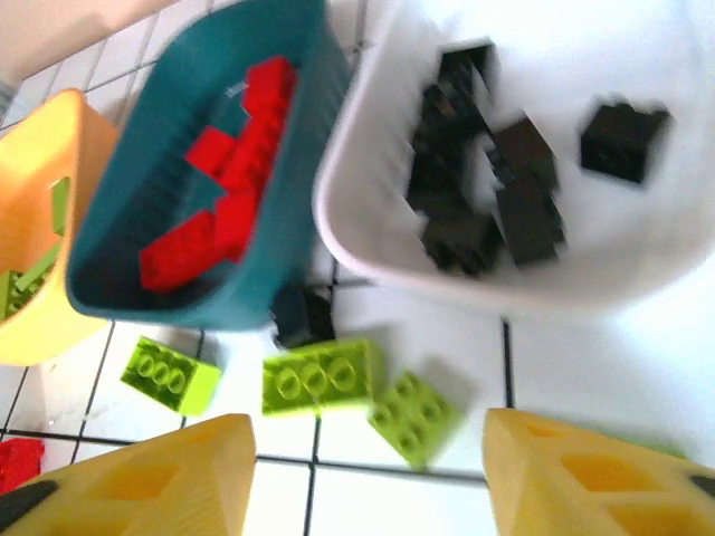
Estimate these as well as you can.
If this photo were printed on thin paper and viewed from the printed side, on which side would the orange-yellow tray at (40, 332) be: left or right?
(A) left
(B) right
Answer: A
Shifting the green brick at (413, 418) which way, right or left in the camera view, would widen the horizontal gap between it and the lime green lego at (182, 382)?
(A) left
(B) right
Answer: B
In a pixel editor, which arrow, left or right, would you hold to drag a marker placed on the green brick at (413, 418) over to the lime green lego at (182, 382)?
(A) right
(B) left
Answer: B
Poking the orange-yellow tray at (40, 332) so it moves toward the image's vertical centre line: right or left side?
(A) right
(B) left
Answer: B
